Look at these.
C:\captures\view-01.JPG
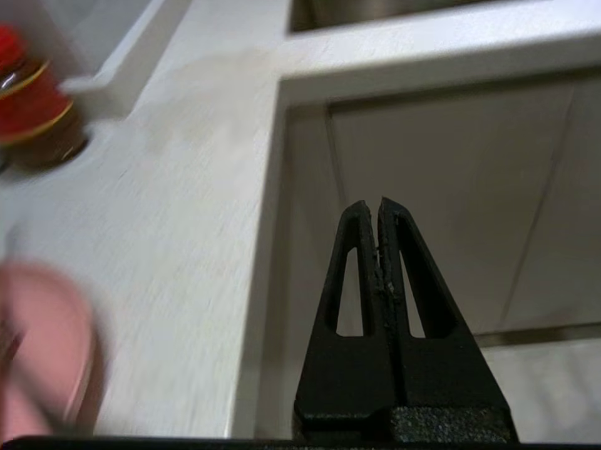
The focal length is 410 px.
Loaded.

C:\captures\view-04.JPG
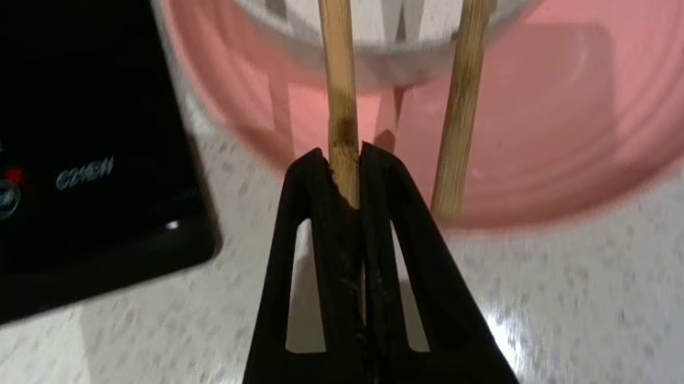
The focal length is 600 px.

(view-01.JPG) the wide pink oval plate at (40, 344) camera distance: 26.6 cm
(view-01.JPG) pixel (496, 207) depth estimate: 64.2 cm
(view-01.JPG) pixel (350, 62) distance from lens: 45.1 cm
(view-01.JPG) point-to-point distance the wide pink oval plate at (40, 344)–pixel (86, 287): 5.2 cm
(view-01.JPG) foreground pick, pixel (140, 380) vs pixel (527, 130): pixel (140, 380)
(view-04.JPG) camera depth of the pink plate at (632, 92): 21.3 cm
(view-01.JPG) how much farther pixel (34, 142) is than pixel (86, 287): 8.0 cm
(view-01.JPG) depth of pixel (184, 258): 30.4 cm
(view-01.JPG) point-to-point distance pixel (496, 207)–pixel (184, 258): 53.0 cm
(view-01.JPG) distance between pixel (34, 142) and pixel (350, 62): 32.2 cm
